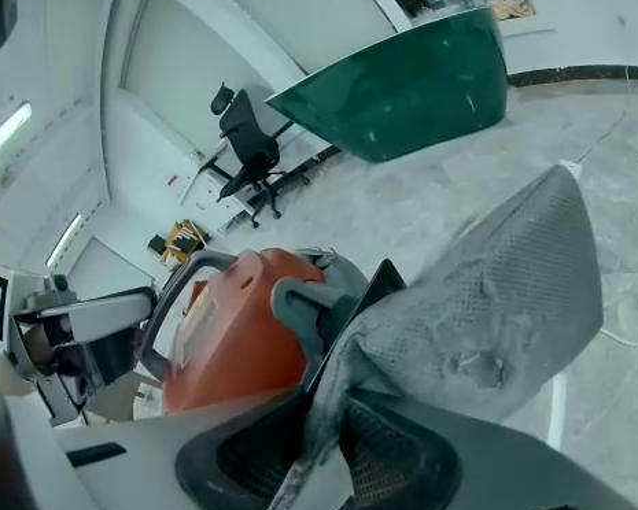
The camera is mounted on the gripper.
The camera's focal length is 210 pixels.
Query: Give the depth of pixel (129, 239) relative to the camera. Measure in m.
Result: 4.46 meters
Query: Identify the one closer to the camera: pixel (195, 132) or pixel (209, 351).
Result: Pixel (209, 351)
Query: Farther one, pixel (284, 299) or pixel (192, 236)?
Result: Pixel (192, 236)
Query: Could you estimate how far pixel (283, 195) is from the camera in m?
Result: 2.09 meters
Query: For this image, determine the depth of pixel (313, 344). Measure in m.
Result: 0.11 meters
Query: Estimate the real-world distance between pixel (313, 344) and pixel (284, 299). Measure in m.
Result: 0.03 meters
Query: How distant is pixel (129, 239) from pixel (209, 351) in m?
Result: 6.64 meters
